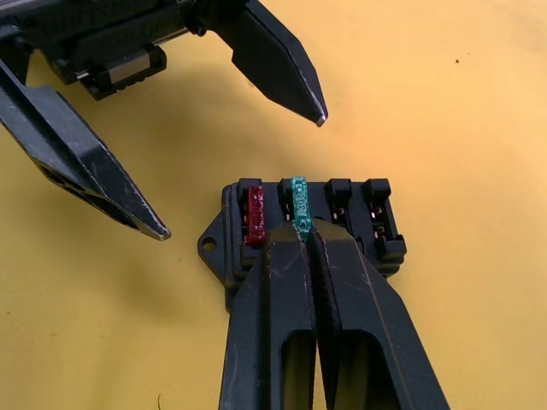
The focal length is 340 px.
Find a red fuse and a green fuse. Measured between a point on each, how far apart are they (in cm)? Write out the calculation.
Red fuse: pixel (255, 205), depth ≈ 13.0 cm
Green fuse: pixel (302, 219), depth ≈ 10.4 cm
Offset in the image plane ≈ 1.7 cm
Depth offset = 13.0 - 10.4 = 2.6 cm
Straight-line distance = √(offset in the image plane² + depth offset²) = √(1.7² + 2.6²) = 3.1 cm
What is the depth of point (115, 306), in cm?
12.3
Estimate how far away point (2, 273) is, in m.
0.122
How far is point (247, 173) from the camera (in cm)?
15.9
